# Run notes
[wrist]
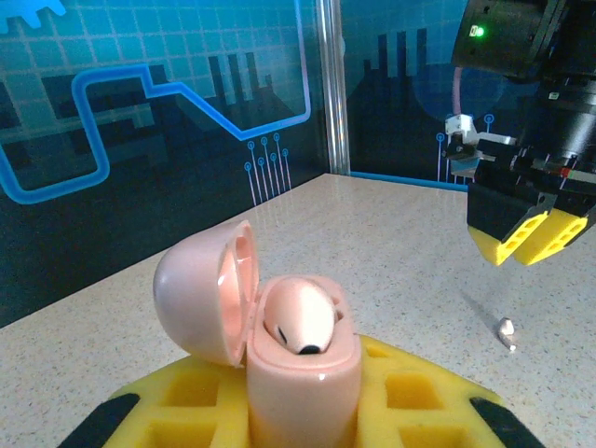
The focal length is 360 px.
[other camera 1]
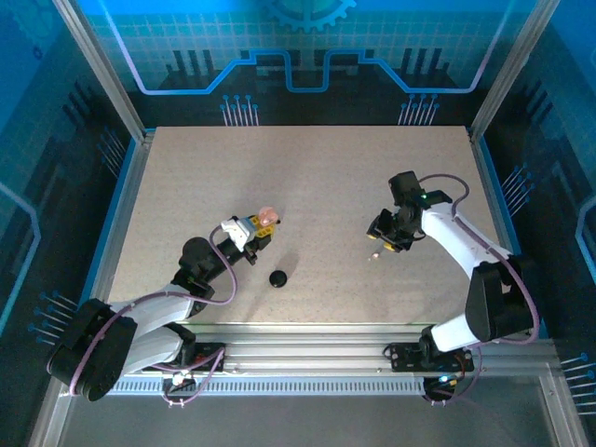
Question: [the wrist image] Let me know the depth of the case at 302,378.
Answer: 5.4 centimeters

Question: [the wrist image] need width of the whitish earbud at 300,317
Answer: 1.3 centimeters

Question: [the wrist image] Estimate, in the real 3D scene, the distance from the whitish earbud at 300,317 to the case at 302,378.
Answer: 0.9 centimeters

